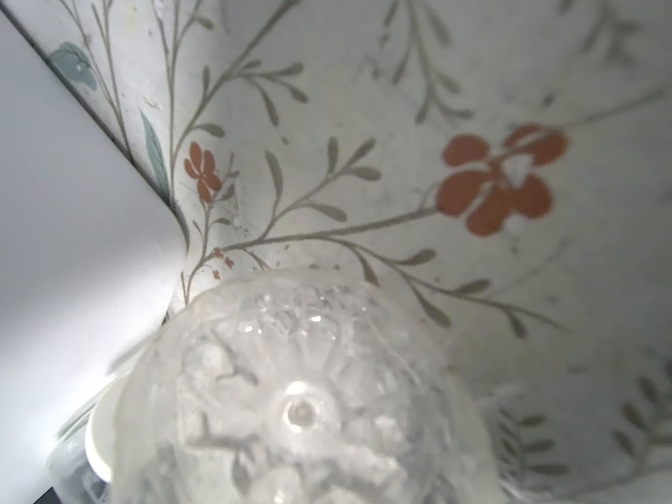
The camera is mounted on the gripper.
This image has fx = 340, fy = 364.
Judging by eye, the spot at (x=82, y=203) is 92 mm from the camera.
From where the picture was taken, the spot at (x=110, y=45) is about 99 mm away.
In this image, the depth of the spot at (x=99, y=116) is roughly 117 mm.
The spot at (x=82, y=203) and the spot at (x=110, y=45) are 47 mm apart.
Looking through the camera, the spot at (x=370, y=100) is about 67 mm away.
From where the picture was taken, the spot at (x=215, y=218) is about 107 mm away.
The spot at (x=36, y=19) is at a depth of 114 mm.
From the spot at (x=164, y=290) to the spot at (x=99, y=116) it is 65 mm.
